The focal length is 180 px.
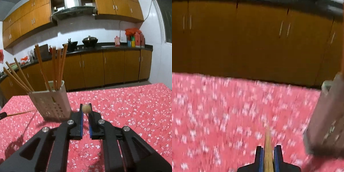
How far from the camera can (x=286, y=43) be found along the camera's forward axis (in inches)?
54.00

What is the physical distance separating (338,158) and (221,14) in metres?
1.25

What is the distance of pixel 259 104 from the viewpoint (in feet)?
1.16

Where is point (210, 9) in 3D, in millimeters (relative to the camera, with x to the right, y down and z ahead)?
(-359, -579, 1206)

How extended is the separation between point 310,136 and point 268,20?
1.16 metres

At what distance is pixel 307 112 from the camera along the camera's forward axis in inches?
13.93

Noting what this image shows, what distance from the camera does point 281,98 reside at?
38.1 cm

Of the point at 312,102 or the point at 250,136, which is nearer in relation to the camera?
the point at 250,136

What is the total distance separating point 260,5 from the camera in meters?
1.21

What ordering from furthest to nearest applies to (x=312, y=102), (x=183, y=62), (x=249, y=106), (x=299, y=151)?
1. (x=183, y=62)
2. (x=312, y=102)
3. (x=249, y=106)
4. (x=299, y=151)

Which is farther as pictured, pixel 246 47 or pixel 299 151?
pixel 246 47

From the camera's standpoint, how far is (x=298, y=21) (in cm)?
127.4

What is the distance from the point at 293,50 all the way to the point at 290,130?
1.18m

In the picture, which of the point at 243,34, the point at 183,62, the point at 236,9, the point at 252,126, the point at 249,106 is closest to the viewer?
the point at 252,126

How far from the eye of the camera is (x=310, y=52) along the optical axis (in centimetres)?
141.2

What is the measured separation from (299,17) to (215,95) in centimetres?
112.1

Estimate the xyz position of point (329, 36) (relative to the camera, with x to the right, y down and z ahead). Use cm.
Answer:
(58.1, -41.9, 133.1)

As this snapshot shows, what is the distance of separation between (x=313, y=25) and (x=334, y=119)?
4.056 ft

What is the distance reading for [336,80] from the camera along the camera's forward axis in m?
0.20

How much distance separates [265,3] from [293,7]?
0.21m

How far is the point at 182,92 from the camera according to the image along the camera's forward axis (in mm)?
356

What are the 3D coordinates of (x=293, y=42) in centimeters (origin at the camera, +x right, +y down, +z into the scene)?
(28.1, -35.5, 136.2)

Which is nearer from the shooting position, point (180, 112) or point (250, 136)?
point (250, 136)
